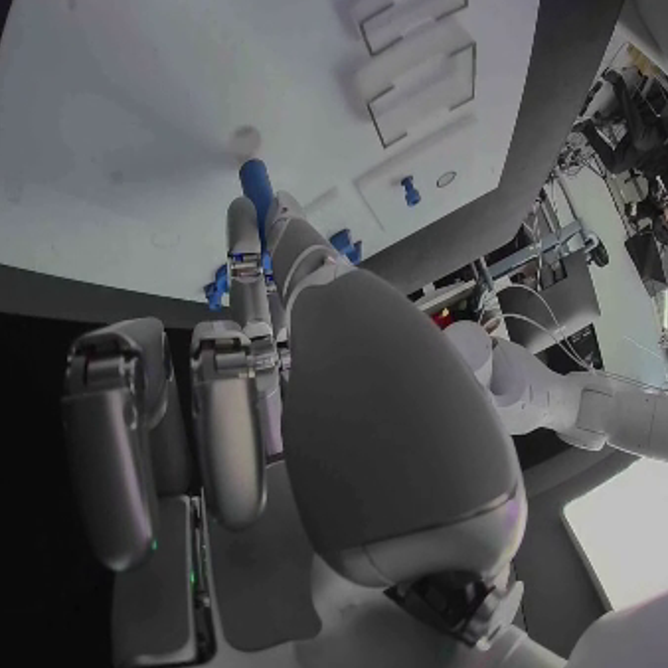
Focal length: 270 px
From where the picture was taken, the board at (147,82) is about 0.074 m away.
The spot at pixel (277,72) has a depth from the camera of 0.097 m.
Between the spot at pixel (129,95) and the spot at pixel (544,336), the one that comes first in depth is the spot at pixel (129,95).
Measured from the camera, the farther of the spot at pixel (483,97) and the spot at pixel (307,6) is the spot at pixel (483,97).
